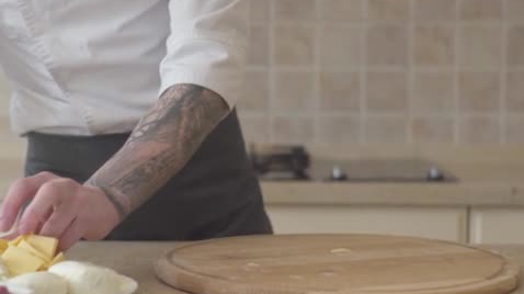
Input: how long is the thing, the piece of yellow cheese at (20,261)
Measure in meters.
Output: 0.05 m, roughly.
Input: What is the depth value of the piece of yellow cheese at (20,261) in meters?
Output: Estimated at 1.94 m.
